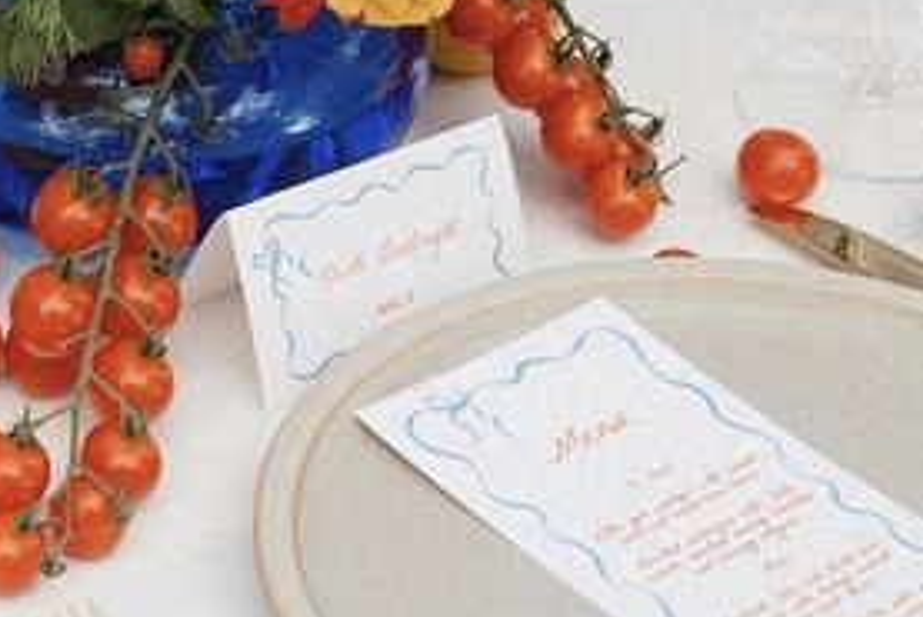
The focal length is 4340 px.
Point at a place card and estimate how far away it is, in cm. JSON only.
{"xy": [364, 248], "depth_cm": 107.9}
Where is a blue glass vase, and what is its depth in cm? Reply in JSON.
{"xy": [98, 108], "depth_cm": 108.1}
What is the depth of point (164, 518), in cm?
102.9
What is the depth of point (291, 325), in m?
1.065
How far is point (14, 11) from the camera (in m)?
1.042
